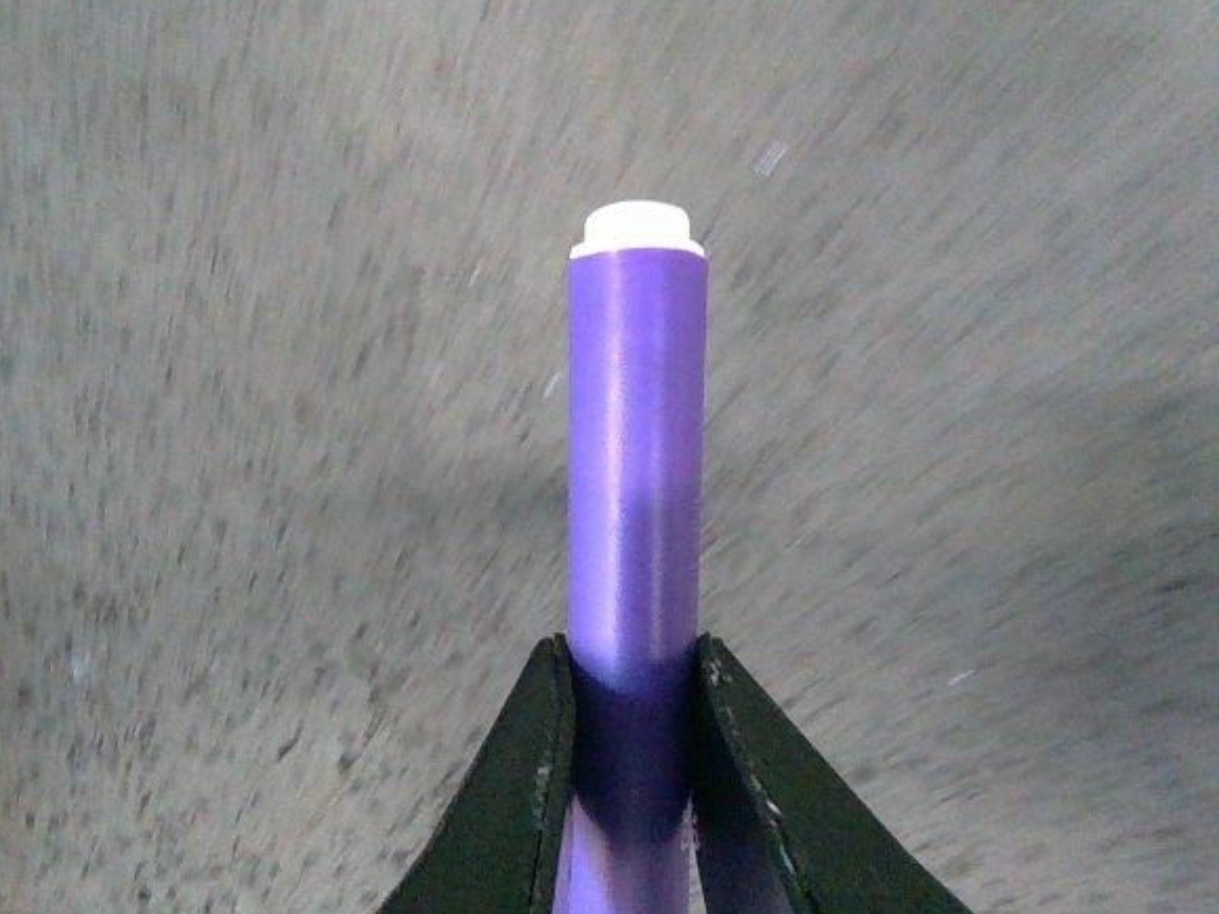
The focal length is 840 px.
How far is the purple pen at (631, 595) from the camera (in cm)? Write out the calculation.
Actual size ≈ 1.4 cm
Endpoints: (569, 594), (697, 598)
Apparent size = √((697 − 569)² + (598 − 594)²) = 128 px
Depth = focal length × actual size ÷ apparent size = 840 × 1.4 ÷ 128 = 9.2 cm
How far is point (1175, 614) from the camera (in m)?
0.206
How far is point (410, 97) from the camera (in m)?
0.233
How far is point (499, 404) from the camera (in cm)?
20.6
